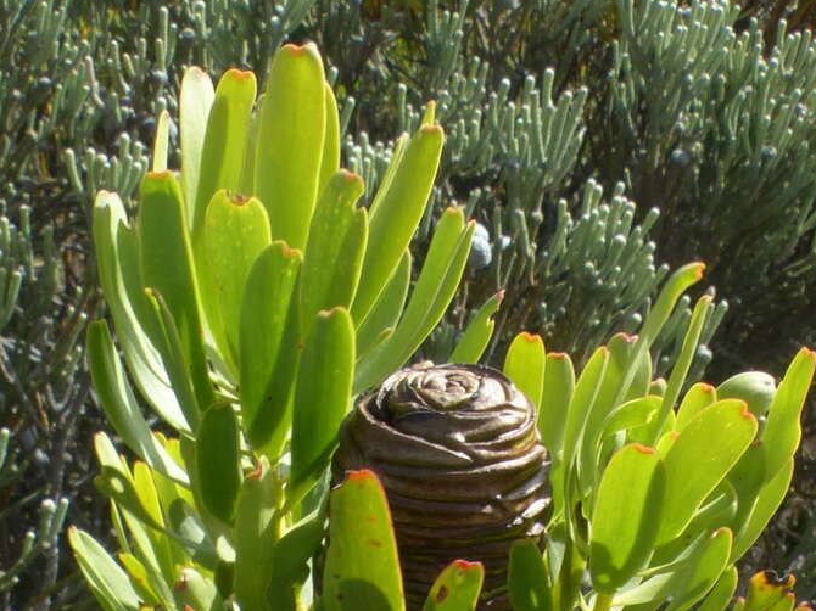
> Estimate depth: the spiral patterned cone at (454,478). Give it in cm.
It's 29.5 centimetres away.
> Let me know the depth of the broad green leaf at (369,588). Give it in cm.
The depth is 27.4 centimetres.
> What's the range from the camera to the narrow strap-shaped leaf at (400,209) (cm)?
The depth is 31.7 centimetres.
